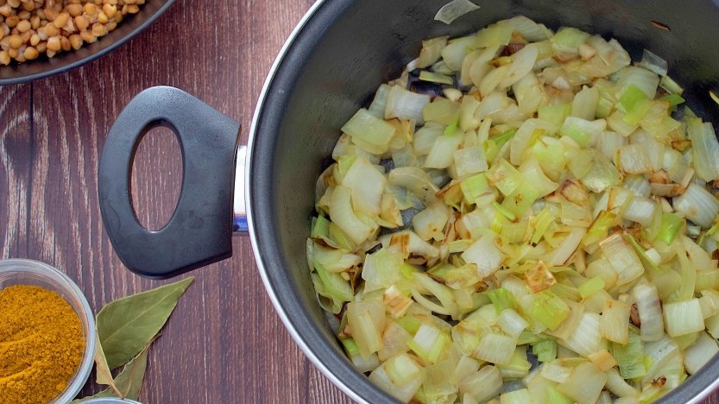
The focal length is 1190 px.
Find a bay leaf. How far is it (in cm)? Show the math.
Location: (135, 321)
Endpoints: (104, 350), (192, 277)
Span in the image = √((192 − 104)² + (350 − 277)²) = 114 px
Physical span ≈ 5.8 cm
Distance from the camera = focal length × physical span / span in the image = 1190 × 5.8 / 114 = 60.5 cm
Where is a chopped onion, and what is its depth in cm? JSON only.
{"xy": [529, 231], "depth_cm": 57.5}
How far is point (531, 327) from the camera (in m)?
0.572
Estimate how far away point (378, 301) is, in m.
0.569
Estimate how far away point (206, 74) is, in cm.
62.4
